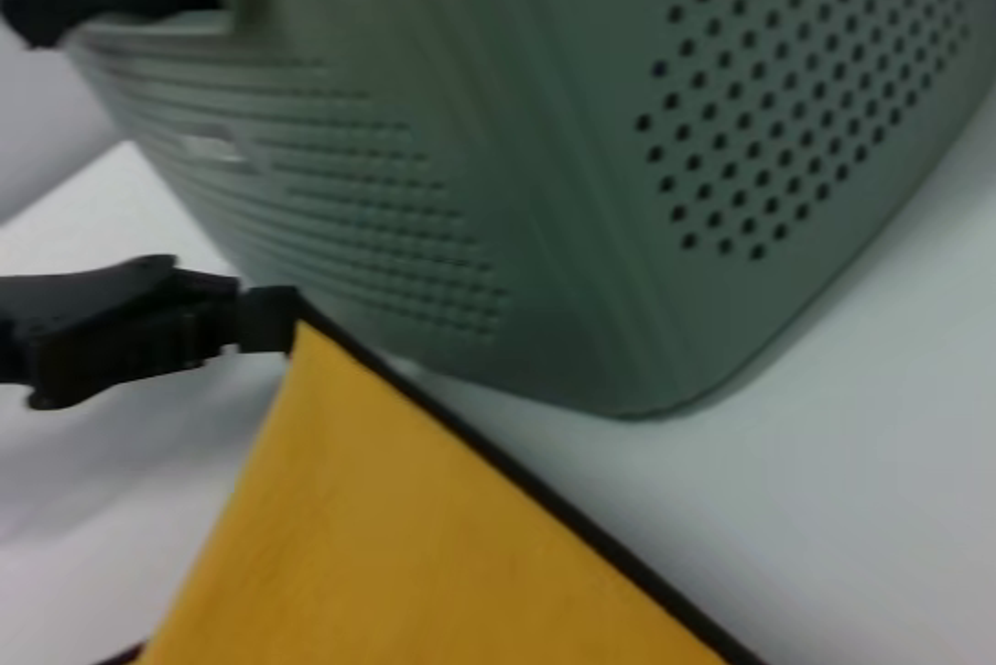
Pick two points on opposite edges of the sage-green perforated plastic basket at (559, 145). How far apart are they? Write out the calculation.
Real size ~ 33.1 cm
Edge pixels: (105, 102), (976, 102)
Size in the image = 976 - 105 = 871 px
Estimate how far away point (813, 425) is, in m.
0.334
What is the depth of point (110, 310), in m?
0.400
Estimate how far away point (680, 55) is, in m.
0.302
